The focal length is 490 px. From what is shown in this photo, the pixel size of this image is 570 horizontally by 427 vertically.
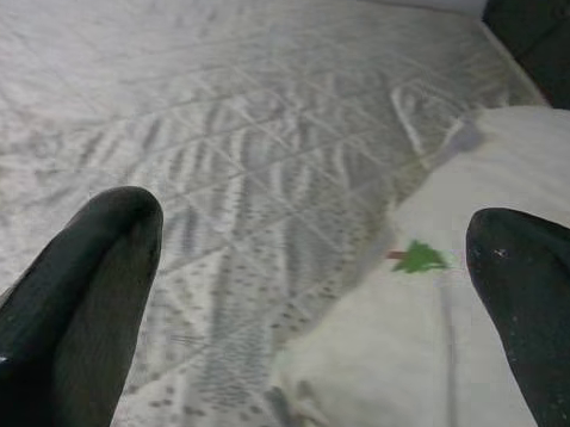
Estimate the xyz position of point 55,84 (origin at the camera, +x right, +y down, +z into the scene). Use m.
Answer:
(-0.368, -0.208, 0.768)

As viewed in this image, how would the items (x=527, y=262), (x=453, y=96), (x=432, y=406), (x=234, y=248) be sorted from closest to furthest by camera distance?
(x=527, y=262), (x=432, y=406), (x=234, y=248), (x=453, y=96)

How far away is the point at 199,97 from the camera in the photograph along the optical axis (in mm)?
798

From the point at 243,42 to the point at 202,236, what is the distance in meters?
0.573

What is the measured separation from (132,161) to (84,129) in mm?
106

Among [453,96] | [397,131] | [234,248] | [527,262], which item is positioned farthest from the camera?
[453,96]

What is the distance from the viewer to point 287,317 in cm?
49.6

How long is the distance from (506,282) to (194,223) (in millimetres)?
507

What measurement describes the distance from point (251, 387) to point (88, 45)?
0.723m

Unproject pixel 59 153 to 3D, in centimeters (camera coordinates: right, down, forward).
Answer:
(-29.8, -8.0, 63.8)

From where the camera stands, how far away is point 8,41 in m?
0.855

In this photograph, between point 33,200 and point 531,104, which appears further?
point 531,104

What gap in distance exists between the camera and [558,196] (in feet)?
1.411

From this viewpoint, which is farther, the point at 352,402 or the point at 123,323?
the point at 352,402

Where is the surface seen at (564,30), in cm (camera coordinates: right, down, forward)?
(55.4, -36.2, 93.7)

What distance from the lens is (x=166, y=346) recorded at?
452 mm

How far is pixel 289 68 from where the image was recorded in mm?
924

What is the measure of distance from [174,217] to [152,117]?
22.7cm

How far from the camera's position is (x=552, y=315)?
75mm

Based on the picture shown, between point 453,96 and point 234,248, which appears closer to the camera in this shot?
point 234,248

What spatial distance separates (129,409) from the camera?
404mm

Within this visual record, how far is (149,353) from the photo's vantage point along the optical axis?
44.3cm

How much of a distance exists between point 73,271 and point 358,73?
3.114ft
